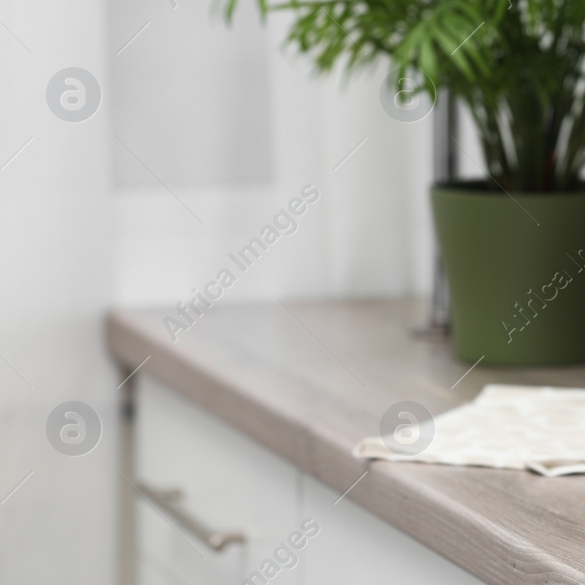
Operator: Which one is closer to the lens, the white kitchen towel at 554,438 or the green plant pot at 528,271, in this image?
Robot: The white kitchen towel.
